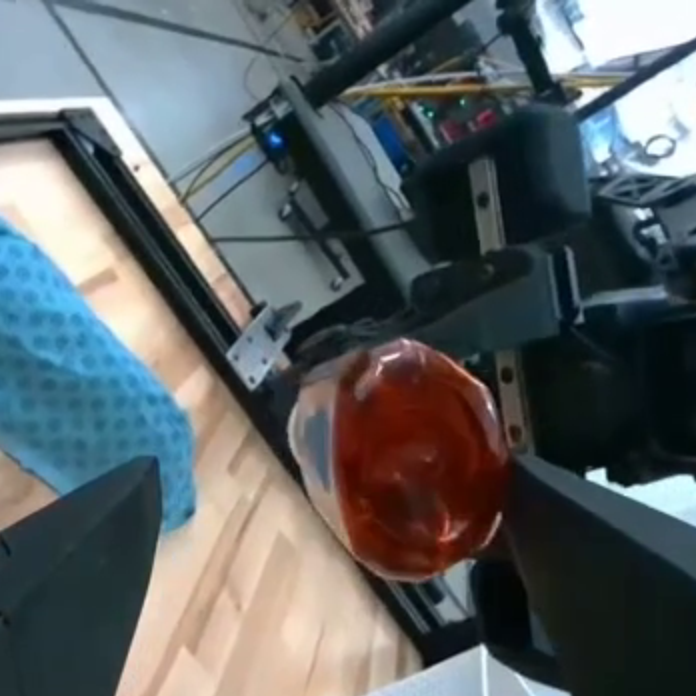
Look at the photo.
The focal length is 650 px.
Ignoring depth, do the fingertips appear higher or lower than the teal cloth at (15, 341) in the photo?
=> The fingertips are lower in the photo.
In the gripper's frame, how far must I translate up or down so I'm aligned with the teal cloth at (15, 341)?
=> You'd move 6.6 centimetres down.
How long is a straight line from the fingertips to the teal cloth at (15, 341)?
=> 33.9 centimetres away.
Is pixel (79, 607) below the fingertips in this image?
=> Yes.
